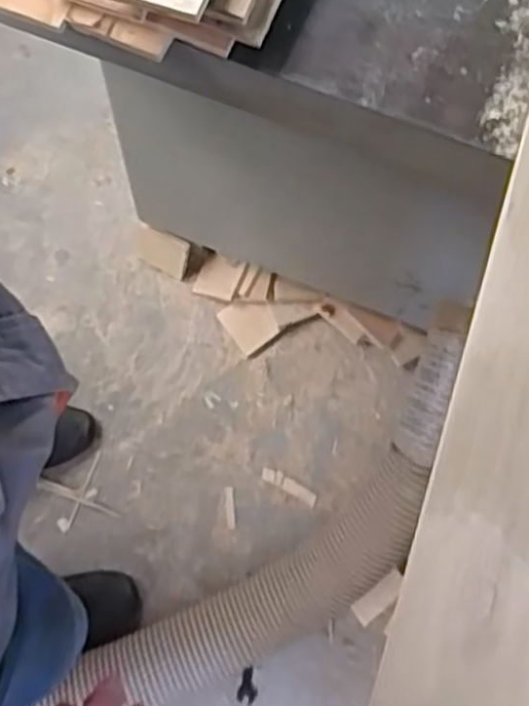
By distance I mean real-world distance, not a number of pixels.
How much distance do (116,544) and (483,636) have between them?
2.931 feet

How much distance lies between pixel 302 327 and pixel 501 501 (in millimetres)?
878

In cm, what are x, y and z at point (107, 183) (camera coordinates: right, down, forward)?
(-29.9, -32.3, 144.7)

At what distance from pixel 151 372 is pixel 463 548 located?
3.041 feet

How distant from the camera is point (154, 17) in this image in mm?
618

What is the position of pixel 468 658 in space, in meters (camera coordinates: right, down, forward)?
(0.121, 0.175, 0.511)

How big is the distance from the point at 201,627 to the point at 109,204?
2.380 ft

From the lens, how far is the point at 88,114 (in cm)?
147.8

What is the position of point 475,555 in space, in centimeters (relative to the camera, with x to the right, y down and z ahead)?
(13.2, 12.1, 52.3)

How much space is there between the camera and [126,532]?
1314mm

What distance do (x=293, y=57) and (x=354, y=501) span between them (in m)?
0.825

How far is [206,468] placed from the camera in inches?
53.18

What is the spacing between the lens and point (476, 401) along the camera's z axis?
1.802 ft

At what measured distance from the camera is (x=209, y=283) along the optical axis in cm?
140.7

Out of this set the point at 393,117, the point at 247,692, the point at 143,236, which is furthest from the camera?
the point at 143,236

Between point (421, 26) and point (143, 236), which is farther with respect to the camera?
point (143, 236)

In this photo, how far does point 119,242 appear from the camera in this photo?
4.718ft

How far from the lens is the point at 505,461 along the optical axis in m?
0.542

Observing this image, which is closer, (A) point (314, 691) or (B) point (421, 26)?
(B) point (421, 26)

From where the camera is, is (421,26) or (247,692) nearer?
(421,26)

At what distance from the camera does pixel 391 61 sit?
654 mm

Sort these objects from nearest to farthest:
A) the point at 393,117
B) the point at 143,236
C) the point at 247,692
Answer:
the point at 393,117 → the point at 247,692 → the point at 143,236

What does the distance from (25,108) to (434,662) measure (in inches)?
52.32
